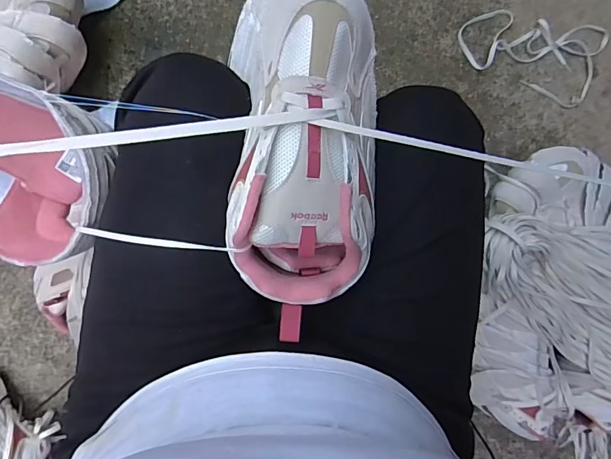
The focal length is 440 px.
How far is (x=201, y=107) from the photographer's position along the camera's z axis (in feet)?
1.154

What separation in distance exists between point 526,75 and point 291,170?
709mm

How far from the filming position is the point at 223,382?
0.317m

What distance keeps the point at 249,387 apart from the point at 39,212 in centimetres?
28.1

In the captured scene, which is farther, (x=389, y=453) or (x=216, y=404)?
(x=216, y=404)

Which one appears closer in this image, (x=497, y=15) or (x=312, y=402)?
(x=312, y=402)

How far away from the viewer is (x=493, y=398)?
70.2cm

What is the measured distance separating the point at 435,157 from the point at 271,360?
210 mm

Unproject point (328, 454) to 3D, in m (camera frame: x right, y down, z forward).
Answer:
(0.013, 0.125, 0.244)

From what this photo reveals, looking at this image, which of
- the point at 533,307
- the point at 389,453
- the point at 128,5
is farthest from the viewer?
the point at 128,5

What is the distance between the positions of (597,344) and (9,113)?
837 mm

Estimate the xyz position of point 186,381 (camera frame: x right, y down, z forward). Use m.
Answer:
(-0.086, 0.110, 0.322)

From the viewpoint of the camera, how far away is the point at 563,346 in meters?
0.700

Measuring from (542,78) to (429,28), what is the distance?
0.778 ft

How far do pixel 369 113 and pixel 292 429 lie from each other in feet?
0.807

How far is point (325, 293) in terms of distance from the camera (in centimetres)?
34.0

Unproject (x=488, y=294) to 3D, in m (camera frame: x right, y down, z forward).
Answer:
(0.284, 0.101, 0.670)

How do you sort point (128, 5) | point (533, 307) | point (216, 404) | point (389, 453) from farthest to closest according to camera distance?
point (128, 5) → point (533, 307) → point (216, 404) → point (389, 453)

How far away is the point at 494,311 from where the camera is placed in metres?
0.685

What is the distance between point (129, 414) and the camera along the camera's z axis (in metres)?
0.321

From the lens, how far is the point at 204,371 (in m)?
0.327

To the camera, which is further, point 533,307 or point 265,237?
point 533,307

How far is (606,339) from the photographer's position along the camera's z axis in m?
0.684
